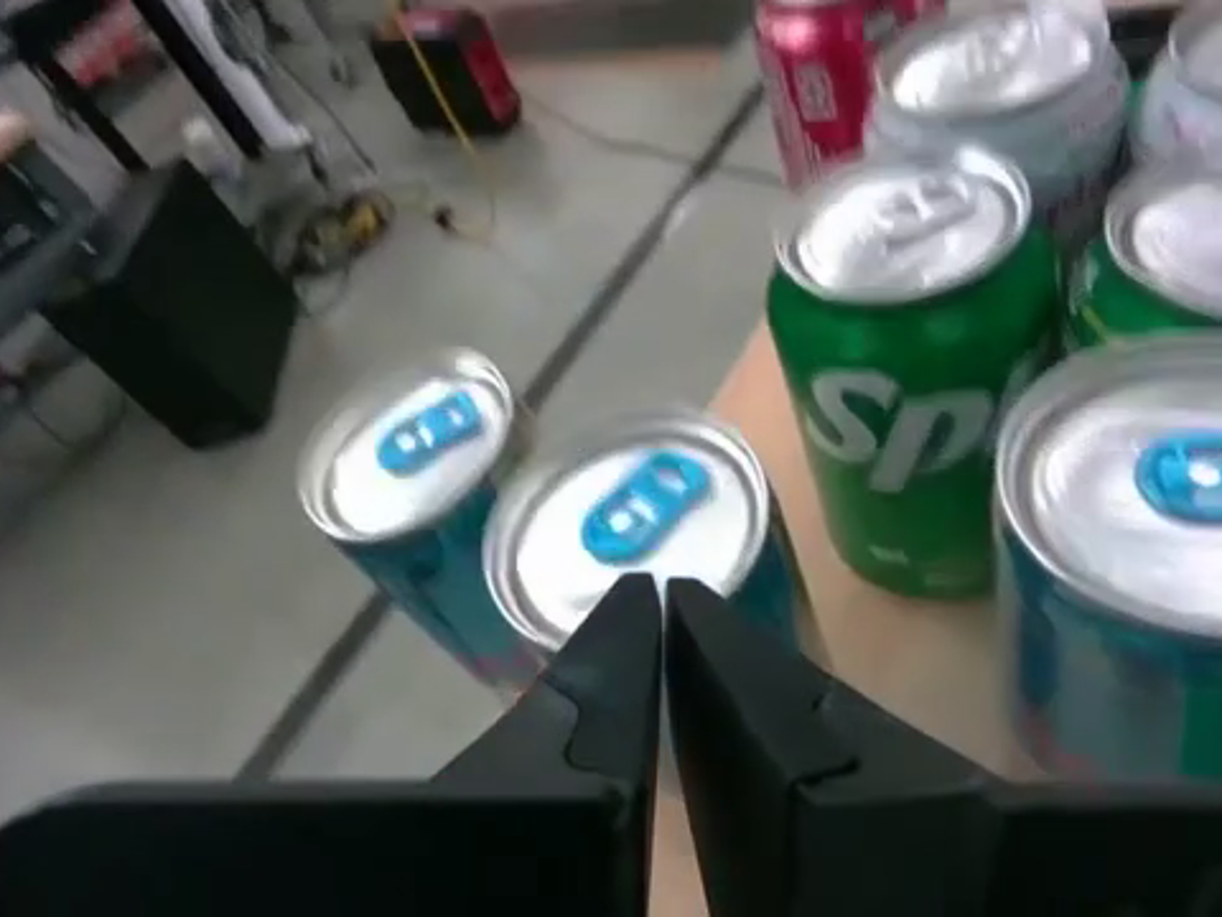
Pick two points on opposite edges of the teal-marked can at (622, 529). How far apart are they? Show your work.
Physical span: about 5.1 cm
Opposite edges: (486, 534), (781, 525)
Span in the image = sqrt((781 - 486)^2 + (534 - 525)^2) = 295 px
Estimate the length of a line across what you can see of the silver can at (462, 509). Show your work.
Physical span: about 4.4 cm
Opposite edges: (384, 591), (525, 444)
Span in the image = sqrt((525 - 384)^2 + (591 - 444)^2) = 204 px
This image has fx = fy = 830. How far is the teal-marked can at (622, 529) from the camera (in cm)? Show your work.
Depth = focal length * physical span / span in the image = 830 * 5.1 / 295 = 14.3 cm
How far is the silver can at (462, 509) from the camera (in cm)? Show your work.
Depth = focal length * physical span / span in the image = 830 * 4.4 / 204 = 17.9 cm
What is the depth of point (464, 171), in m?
2.755
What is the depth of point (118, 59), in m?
2.905
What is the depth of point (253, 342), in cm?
227.9
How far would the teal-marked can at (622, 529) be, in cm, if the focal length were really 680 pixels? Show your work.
Depth = focal length * physical span / span in the image = 680 * 5.1 / 295 = 11.8 cm
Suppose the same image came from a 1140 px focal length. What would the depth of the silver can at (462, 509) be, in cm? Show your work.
Depth = focal length * physical span / span in the image = 1140 * 4.4 / 204 = 24.6 cm
